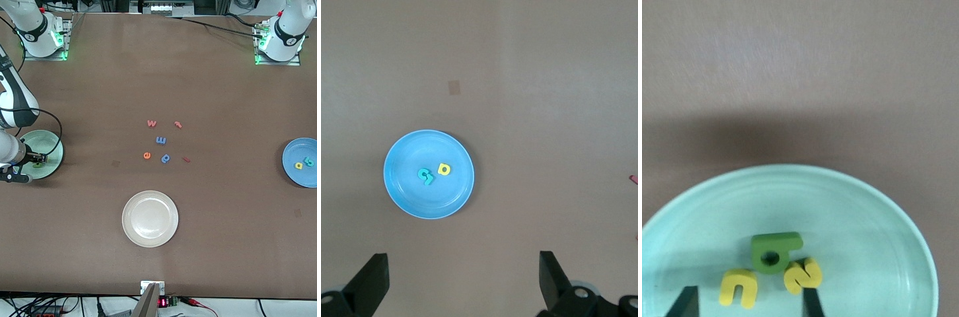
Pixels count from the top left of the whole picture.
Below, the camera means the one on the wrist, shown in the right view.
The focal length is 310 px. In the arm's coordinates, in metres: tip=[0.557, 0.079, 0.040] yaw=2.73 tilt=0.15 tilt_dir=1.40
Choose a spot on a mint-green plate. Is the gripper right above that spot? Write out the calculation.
Mint-green plate: pixel (875, 215)
Spot straight below the gripper: (753, 271)
Error right in the picture: about 0.075 m
Error up in the picture: about 0.037 m
Picture right, in the arm's axes = (cos(yaw), sin(yaw)) = (cos(2.73), sin(2.73)) = (-0.916, 0.400)
Picture up, in the arm's axes = (-sin(yaw), cos(yaw)) = (-0.400, -0.916)
Move = error right * picture right + error up * picture up = 0.075 * (-0.916, 0.400) + 0.037 * (-0.400, -0.916) = (-0.083, -0.004) m
Target = tip + move = (0.557, 0.079) + (-0.083, -0.004) = (0.474, 0.075) m
Length of the move = sqrt((-0.083)^2 + (-0.004)^2) = 0.083 m
Lined up (within 0.02 m)? 0.083 >= 0.02, so no
